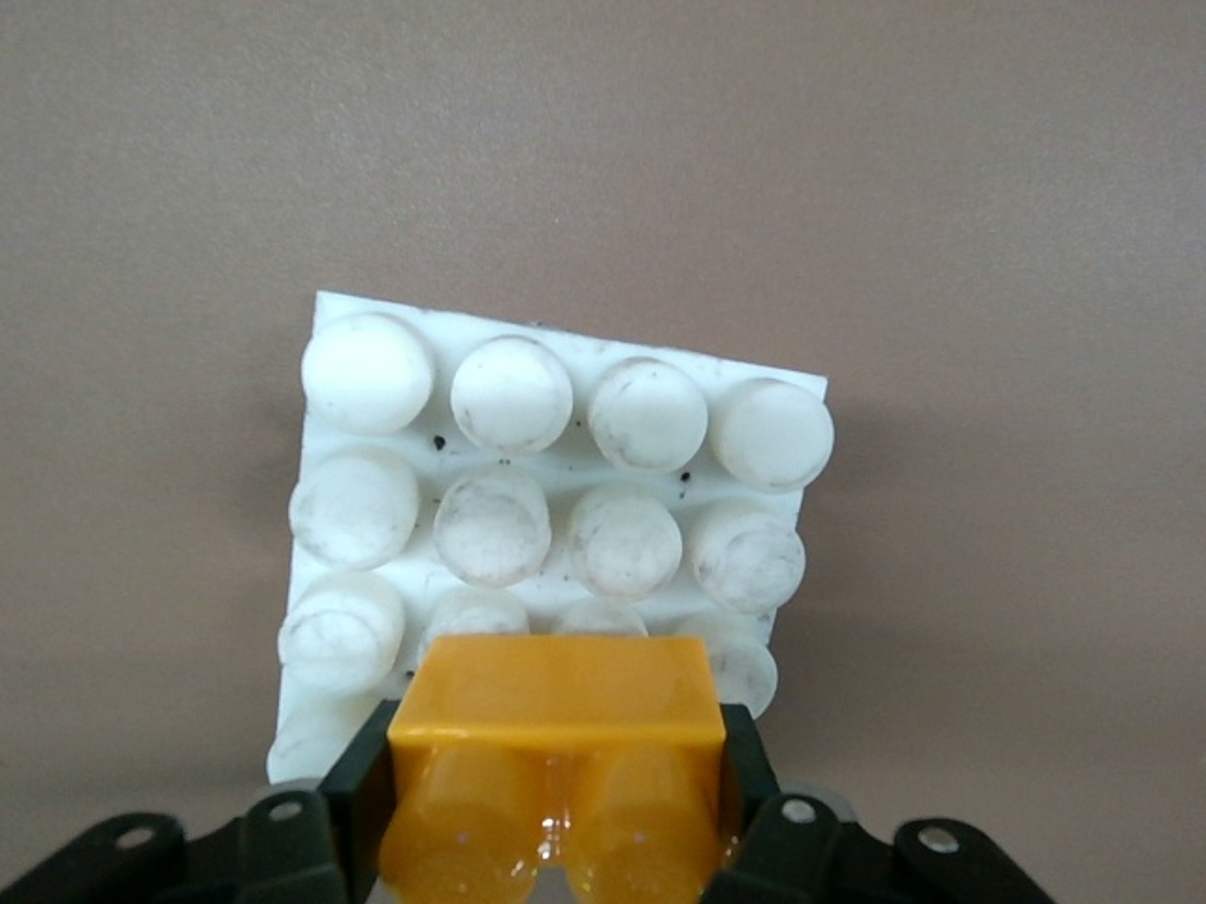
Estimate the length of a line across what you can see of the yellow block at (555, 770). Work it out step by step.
True size ≈ 5.5 cm
Edges: (394, 770), (718, 770)
Size in pixels = 718 - 394 = 324 px
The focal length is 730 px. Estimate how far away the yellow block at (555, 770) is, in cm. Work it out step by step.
Distance = focal length * true size / size in pixels = 730 * 5.5 / 324 = 12.4 cm
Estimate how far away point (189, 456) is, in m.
0.174
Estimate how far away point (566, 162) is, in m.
0.171
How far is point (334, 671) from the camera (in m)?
0.144
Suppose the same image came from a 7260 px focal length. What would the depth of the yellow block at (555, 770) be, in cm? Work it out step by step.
Distance = focal length * true size / size in pixels = 7260 * 5.5 / 324 = 123.2 cm
